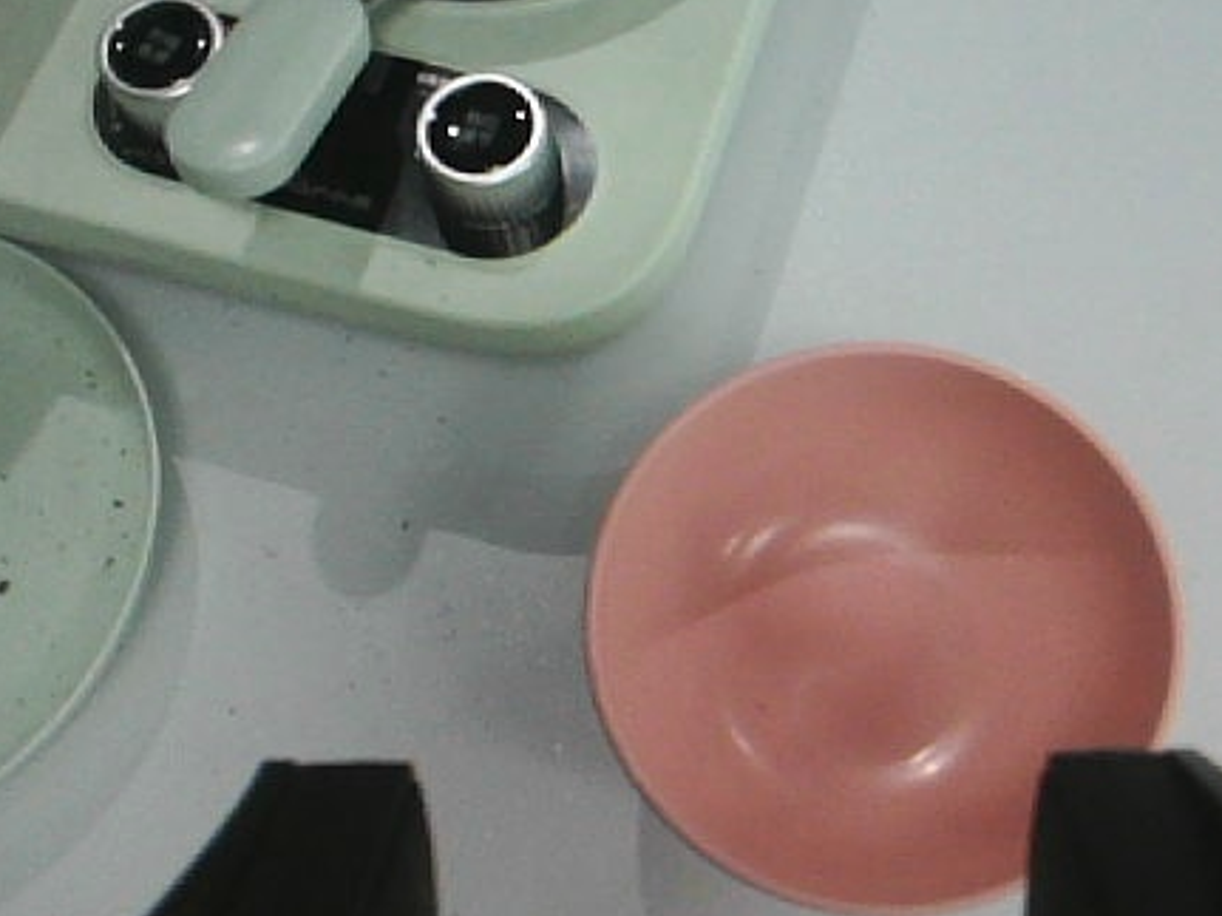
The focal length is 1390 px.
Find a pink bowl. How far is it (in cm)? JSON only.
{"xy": [883, 585], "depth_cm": 37.2}
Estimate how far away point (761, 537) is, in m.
0.36
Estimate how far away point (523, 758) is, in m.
0.37
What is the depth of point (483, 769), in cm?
36.9
